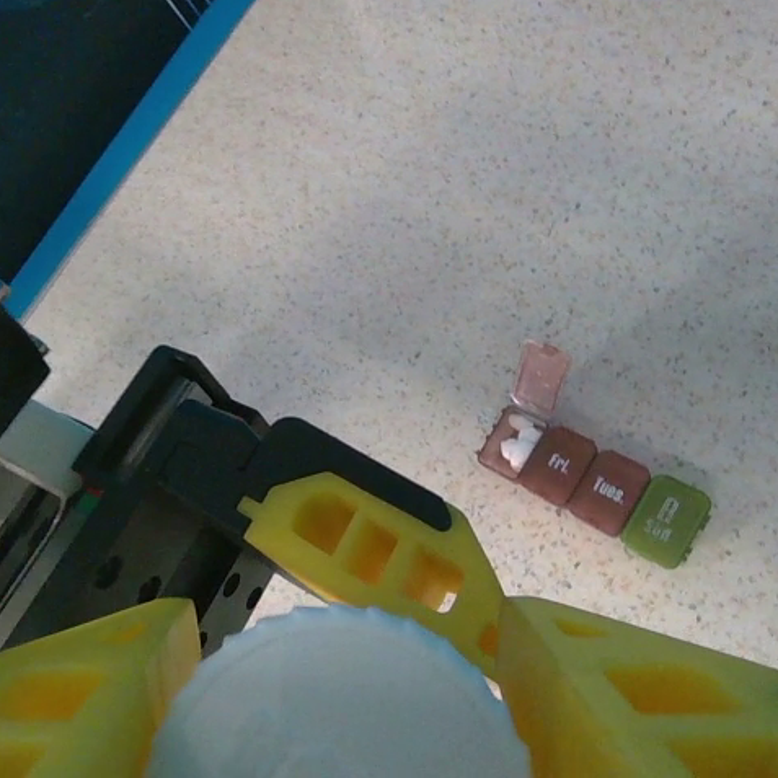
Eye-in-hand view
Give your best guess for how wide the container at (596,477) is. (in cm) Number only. 3
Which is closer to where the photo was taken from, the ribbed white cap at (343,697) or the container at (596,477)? ribbed white cap
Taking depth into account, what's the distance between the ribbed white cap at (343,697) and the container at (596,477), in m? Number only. 0.30
